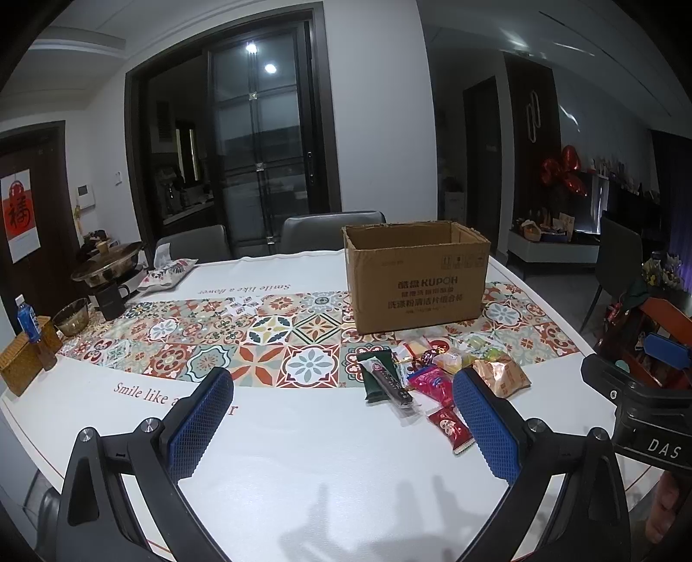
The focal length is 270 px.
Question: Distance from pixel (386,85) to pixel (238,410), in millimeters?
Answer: 1635mm

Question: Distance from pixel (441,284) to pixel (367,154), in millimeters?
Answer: 1242mm

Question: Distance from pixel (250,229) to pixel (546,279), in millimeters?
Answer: 2650mm

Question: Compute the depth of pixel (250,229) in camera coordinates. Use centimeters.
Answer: 170.9cm

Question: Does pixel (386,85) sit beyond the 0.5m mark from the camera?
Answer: yes

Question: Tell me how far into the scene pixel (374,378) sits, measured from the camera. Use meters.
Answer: 0.337m

